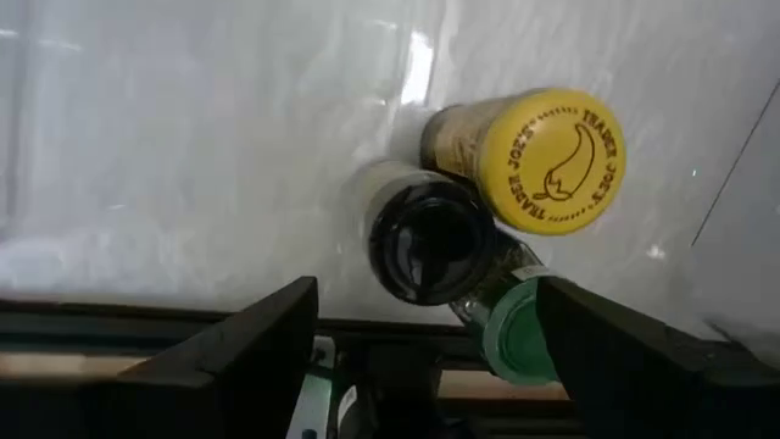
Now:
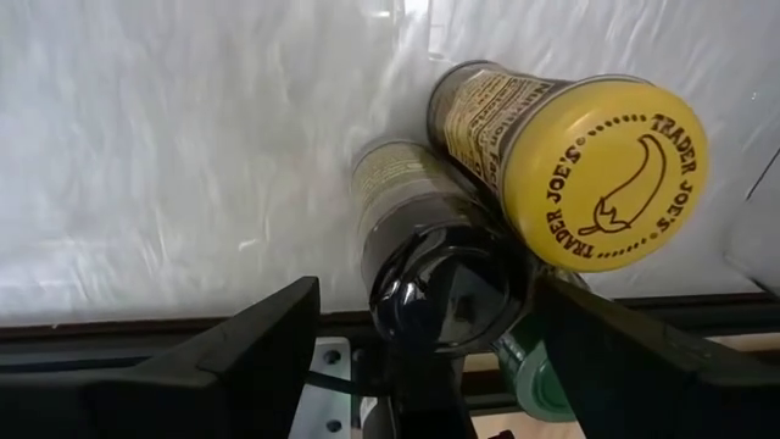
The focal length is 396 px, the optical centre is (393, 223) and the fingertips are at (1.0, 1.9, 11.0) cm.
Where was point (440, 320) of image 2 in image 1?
[423, 263]
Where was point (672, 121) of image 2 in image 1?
[596, 116]
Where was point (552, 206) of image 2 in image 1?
[512, 172]
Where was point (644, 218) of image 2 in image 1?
[582, 191]
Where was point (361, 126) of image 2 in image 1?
[365, 149]
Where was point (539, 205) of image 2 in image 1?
[503, 171]
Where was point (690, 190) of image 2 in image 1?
[614, 172]
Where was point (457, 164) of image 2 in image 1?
[444, 172]
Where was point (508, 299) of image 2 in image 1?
[481, 246]
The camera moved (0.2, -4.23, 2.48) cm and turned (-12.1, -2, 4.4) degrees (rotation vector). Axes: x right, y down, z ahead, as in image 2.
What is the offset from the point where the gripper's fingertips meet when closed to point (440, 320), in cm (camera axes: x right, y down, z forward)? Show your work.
Match in image 1: (423, 263)
Lens distortion: small
With the camera's turn undone = (423, 263) rotated by (12.1, 2, -4.4) degrees = (437, 176)
Parallax in y = 176 - 320 = -144 px
Pixels from centre = 176 - 223 = -47 px
Depth = (focal length * move down - pixels from centre * move ahead) / parallax = (396 * (-4.23) - (-47) * 2.48) / (-144) = (-1675.08 - (-116.56)) / (-144) = -1558.52 / (-144) = 10.8 cm
Right of the camera = (x - centre x) * depth / focal length = (440 - 393) * 10.8 / 396 = 1.3 cm
Down from the camera = (y - centre y) * depth / focal length = (320 - 223) * 10.8 / 396 = 2.6 cm
Offset = (right, down, depth) - fingertips = (1.3, 2.6, 10.8) - (1.0, 1.9, 11.0) = (0.3, 0.7, -0.2) cm
Would closing now pinch that exact spot? yes
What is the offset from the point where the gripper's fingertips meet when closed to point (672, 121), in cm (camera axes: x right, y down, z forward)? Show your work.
Match in image 1: (596, 116)
Lens distortion: small
With the camera's turn undone = (596, 116) rotated by (12.1, 2, -4.4) degrees = (620, -2)
Parallax in y = -2 - 121 = -123 px
Pixels from centre = -2 - 223 = -225 px
Depth = (focal length * move down - pixels from centre * move ahead) / parallax = (396 * (-4.23) - (-225) * 2.48) / (-123) = (-1675.08 - (-558)) / (-123) = -1117.08 / (-123) = 9.1 cm
Right of the camera = (x - centre x) * depth / focal length = (672 - 393) * 9.1 / 396 = 6.4 cm
Down from the camera = (y - centre y) * depth / focal length = (121 - 223) * 9.1 / 396 = -2.3 cm
Offset = (right, down, depth) - fingertips = (6.4, -2.3, 9.1) - (1.0, 1.9, 11.0) = (5.4, -4.2, -1.9) cm
Would closing now pinch that exact spot? no
